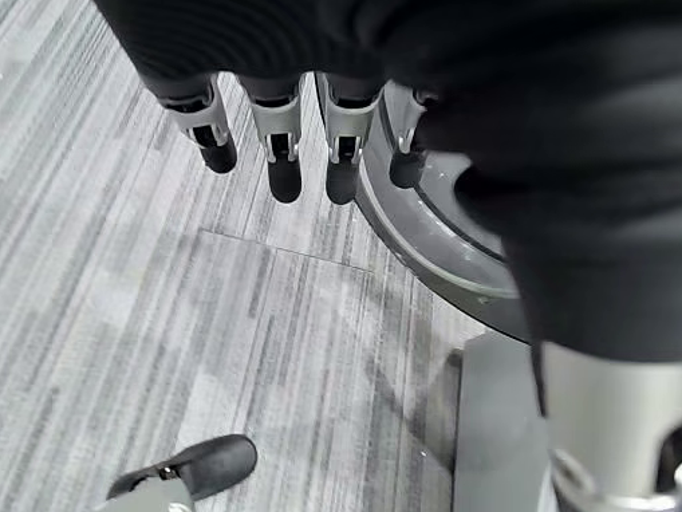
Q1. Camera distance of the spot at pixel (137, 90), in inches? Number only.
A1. 26.1

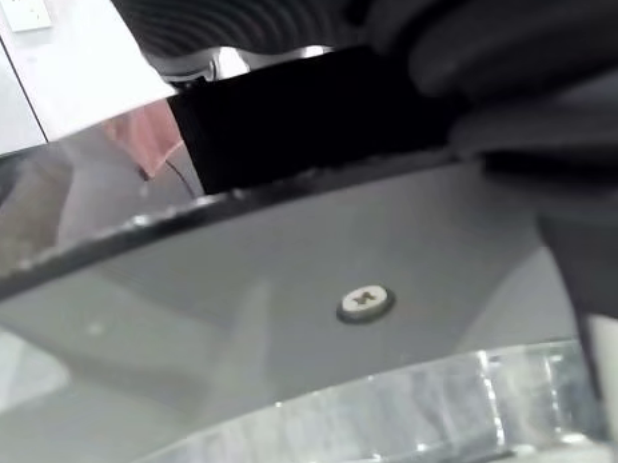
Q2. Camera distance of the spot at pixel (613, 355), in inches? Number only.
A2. 2.7

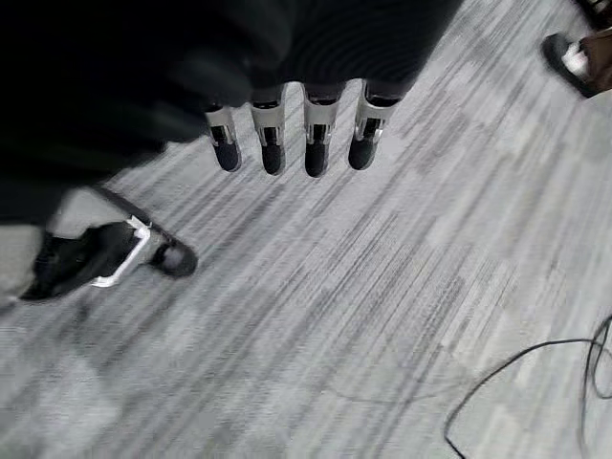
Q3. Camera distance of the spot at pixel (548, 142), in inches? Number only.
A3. 31.1

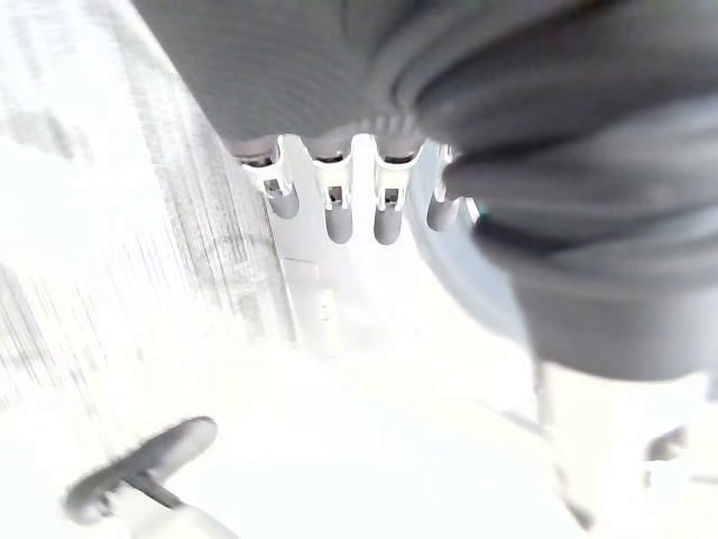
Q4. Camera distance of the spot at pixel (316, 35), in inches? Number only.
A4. 2.1

